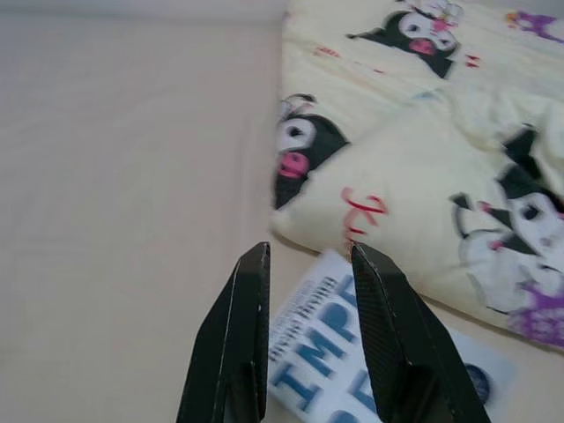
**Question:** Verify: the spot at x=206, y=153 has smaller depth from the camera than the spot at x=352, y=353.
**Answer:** No.

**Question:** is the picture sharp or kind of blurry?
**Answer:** a bit soft and blurry

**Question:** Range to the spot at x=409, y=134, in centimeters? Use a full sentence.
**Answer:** Seen from the camera, the spot at x=409, y=134 lies at a depth of 44.5 cm.

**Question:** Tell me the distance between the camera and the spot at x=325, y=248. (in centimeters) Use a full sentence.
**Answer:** Measured from the camera, the spot at x=325, y=248 is 42.2 cm away.

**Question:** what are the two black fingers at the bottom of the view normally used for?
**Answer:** they're used for gripping and picking things up.

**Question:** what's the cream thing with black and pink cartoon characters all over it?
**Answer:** a piece of printed fabric

